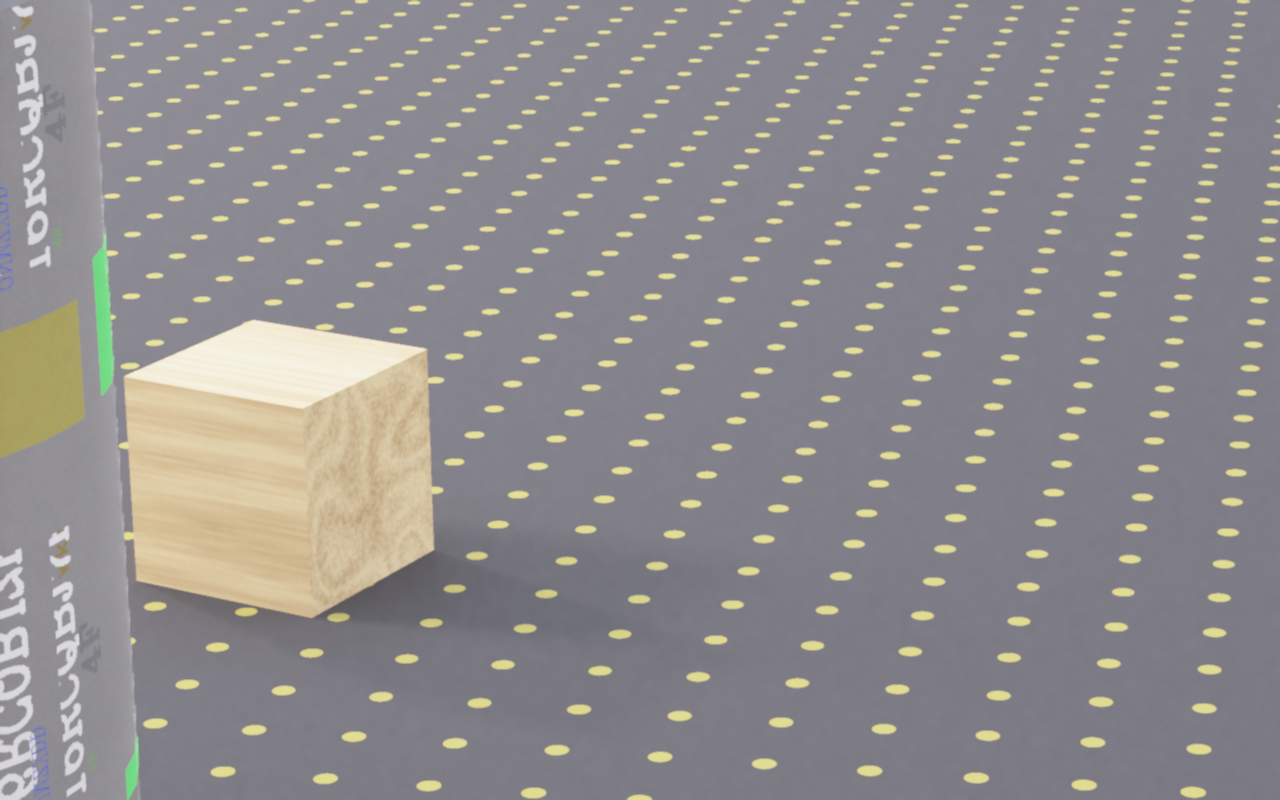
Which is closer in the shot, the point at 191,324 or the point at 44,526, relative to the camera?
the point at 44,526

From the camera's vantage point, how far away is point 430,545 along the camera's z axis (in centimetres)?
71.3

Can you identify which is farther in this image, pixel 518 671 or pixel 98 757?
pixel 518 671

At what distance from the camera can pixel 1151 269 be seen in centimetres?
89.2

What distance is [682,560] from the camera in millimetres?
707

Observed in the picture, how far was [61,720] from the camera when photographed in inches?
19.13

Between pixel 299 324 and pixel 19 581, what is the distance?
387 millimetres

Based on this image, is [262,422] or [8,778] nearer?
[8,778]

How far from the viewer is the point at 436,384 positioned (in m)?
0.814

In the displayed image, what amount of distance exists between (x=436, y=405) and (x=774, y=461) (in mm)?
83

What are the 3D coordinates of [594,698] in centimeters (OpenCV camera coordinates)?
(-0.8, 5.2, 64.3)

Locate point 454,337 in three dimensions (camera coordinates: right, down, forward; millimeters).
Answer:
(-43, -14, 848)

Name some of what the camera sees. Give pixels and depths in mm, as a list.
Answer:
- cube [280,466]: 675 mm

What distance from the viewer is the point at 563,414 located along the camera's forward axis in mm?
793

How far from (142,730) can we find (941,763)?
137 millimetres

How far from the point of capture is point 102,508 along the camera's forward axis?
491 millimetres

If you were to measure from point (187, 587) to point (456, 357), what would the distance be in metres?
0.152

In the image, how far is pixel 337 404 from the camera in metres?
0.678
